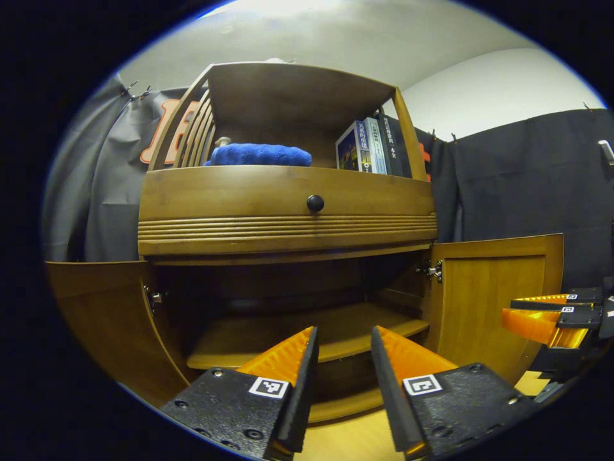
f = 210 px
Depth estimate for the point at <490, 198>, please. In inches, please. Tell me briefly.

Estimated at 29.3 inches.

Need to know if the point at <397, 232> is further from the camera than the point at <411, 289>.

No.

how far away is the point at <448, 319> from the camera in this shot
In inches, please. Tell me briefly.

Roughly 11.4 inches from the viewpoint.

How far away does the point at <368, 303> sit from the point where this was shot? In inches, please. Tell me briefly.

Estimated at 22.2 inches.

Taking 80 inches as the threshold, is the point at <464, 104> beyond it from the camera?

No.

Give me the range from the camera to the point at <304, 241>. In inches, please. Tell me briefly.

That's 11.1 inches.

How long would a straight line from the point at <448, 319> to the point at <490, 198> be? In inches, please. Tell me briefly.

Straight line: 36.1 inches.

